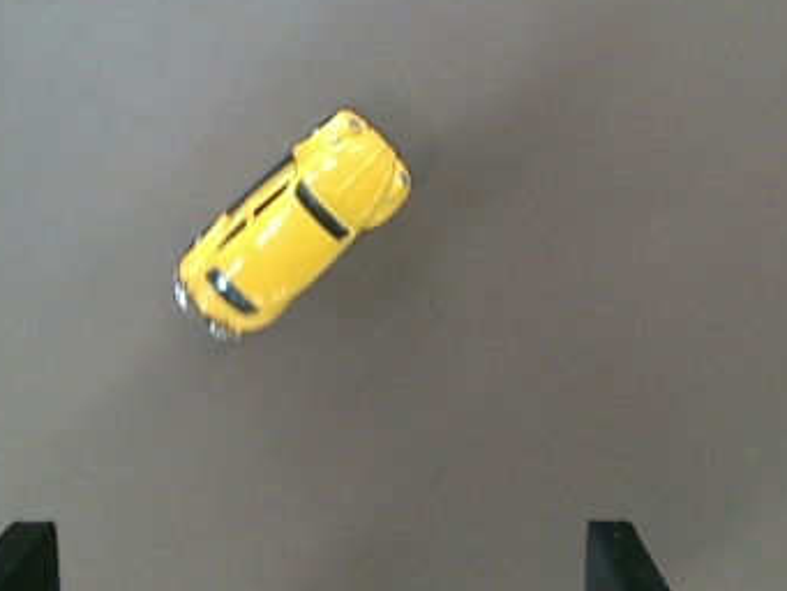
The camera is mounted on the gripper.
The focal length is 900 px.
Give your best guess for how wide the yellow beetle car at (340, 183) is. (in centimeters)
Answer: 4.6
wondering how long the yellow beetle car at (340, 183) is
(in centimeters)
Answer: 10.9
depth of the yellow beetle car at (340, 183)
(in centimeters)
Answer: 36.8
